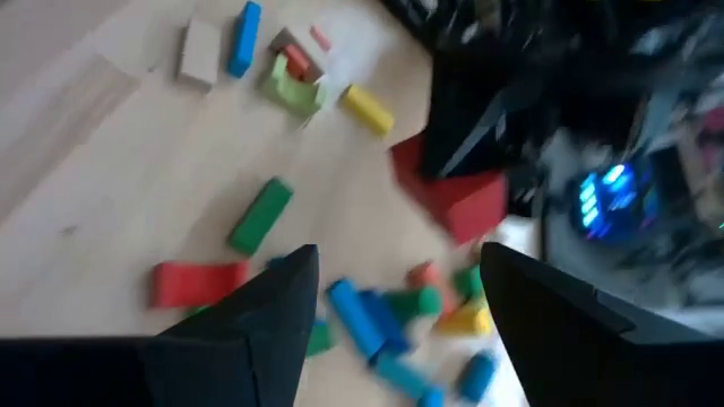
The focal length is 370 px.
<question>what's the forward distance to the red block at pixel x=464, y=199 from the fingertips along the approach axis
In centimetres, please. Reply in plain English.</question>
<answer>The remaining forward travel before the fingers are even with the red block at pixel x=464, y=199 is 5.6 centimetres.</answer>
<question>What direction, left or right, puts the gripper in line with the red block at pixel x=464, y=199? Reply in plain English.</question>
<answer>Compared with the jaws, the red block at pixel x=464, y=199 is off to the right.</answer>
